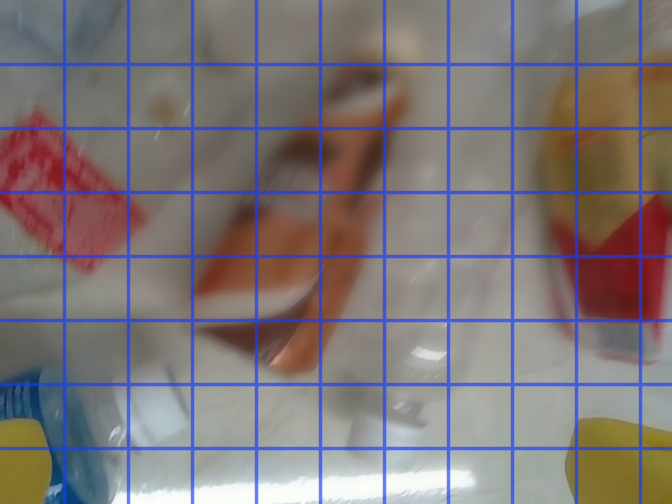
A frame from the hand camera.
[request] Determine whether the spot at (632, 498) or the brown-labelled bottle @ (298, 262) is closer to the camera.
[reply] Pretty sure it's the spot at (632, 498).
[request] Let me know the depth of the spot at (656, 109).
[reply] Maybe 9.2 inches.
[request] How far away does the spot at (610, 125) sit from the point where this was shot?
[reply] Roughly 9.4 inches.
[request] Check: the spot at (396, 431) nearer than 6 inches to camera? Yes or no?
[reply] No
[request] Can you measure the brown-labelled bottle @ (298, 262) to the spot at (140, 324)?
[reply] ~3.5 inches
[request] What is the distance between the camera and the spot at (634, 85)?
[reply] 9.2 inches or so.
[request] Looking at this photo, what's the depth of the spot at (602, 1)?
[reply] About 9.8 inches.
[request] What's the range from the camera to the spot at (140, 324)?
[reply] Around 9.1 inches.
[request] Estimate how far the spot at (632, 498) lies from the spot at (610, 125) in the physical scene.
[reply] I get 7.9 inches.
